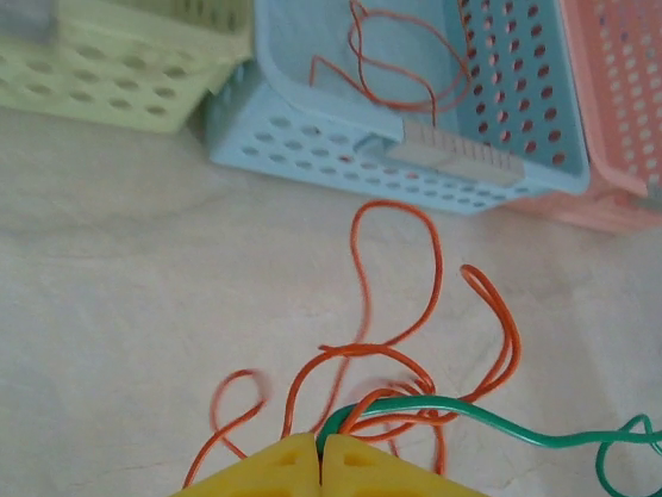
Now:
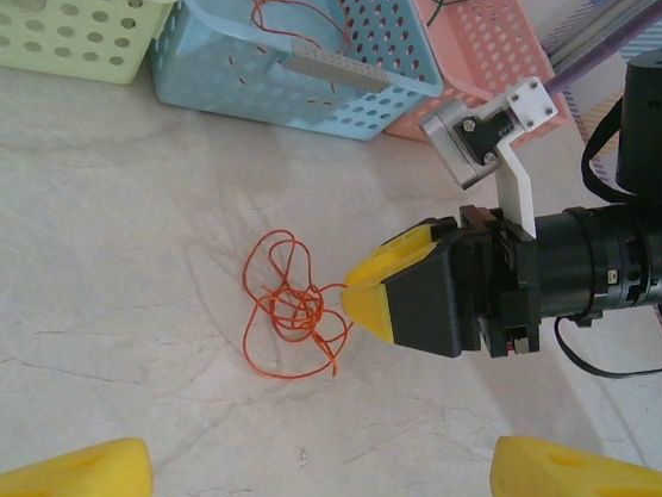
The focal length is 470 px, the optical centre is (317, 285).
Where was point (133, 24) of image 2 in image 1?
[182, 74]
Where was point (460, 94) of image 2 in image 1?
[608, 187]
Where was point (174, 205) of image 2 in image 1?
[205, 313]
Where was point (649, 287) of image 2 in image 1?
out of view
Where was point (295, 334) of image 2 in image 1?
out of view
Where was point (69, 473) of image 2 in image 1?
on the gripper
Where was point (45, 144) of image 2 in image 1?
[42, 223]
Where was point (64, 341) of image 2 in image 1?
out of view
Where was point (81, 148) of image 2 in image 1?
[91, 228]
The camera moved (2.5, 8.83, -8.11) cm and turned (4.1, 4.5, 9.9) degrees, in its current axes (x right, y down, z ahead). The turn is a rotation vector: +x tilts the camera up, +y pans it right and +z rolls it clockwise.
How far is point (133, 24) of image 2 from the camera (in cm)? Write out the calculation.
Same point in image 1: (182, 74)
Lens distortion: small
Corrected for the turn = (182, 74) rotated by (-4.1, -4.5, -9.9) degrees = (114, 137)
Disparity in y = 137 - 24 = 113 px
Pixels from centre = 137 - 285 = -148 px
Depth = (focal length * move down - pixels from centre * move ahead) / disparity = (470 * 8.83 - (-148) * (-8.11)) / 113 = (4150.1 - 1200.28) / 113 = 2949.82 / 113 = 26.1 cm
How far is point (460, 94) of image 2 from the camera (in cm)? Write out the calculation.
Same point in image 1: (608, 187)
Lens distortion: small
Corrected for the turn = (608, 187) rotated by (-4.1, -4.5, -9.9) degrees = (539, 182)
Disparity in y = 182 - 94 = 88 px
Pixels from centre = 182 - 285 = -103 px
Depth = (focal length * move down - pixels from centre * move ahead) / disparity = (470 * 8.83 - (-103) * (-8.11)) / 88 = (4150.1 - 835.33) / 88 = 3314.77 / 88 = 37.7 cm
